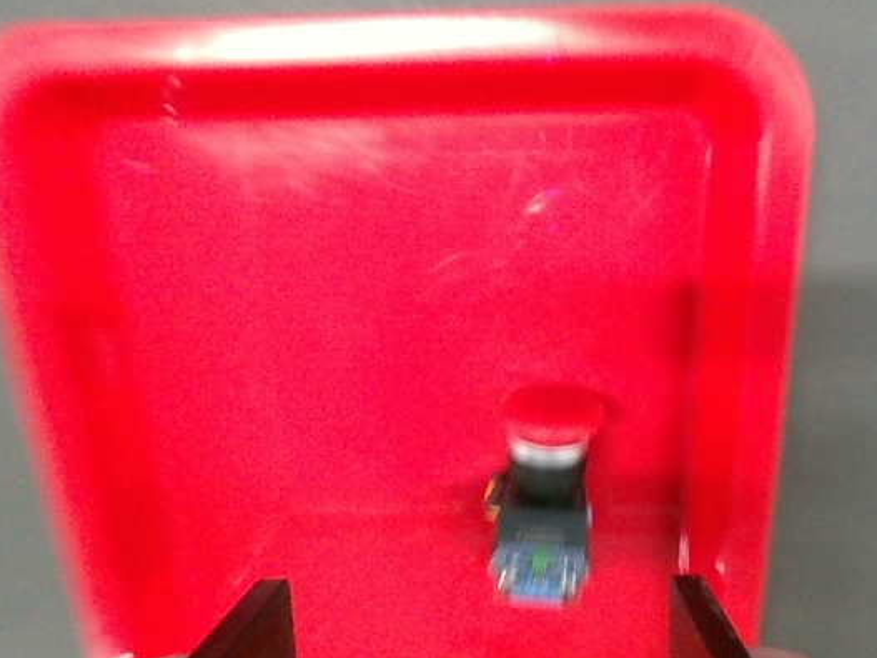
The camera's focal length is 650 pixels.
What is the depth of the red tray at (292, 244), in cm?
22.8
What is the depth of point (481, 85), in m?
0.205
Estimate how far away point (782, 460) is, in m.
0.251
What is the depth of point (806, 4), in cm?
20.3
